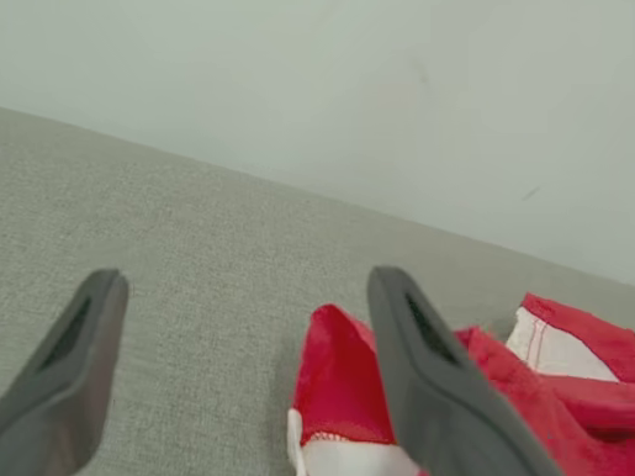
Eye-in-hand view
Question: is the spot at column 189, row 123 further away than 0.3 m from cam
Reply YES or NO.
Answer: YES

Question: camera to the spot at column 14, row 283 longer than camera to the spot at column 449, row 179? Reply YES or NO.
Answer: NO

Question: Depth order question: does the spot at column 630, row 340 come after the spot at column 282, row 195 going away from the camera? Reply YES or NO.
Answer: NO

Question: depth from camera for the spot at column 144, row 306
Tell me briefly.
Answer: Approximately 0.266 m.

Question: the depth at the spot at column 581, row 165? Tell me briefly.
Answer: I'd estimate 0.660 m.

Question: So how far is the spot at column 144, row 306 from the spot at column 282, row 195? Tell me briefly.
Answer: Just about 0.176 m.

